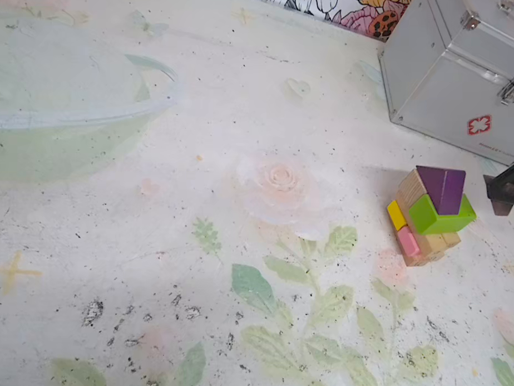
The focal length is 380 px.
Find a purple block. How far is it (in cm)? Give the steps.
Position in the image: (444, 183)
Endpoints: (437, 211), (441, 169)
Size in the image = sqrt((441 - 437)^2 + (211 - 169)^2) = 42 px
Physical size: about 3.9 cm
Depth = focal length * physical size / size in the image = 380 * 3.9 / 42 = 35.3 cm
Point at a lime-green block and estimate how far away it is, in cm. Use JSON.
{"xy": [429, 222], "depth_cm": 37.6}
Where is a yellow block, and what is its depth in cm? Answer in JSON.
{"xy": [392, 208], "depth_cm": 42.8}
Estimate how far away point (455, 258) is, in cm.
46.1
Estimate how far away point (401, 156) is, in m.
0.522
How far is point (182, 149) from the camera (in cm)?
37.5
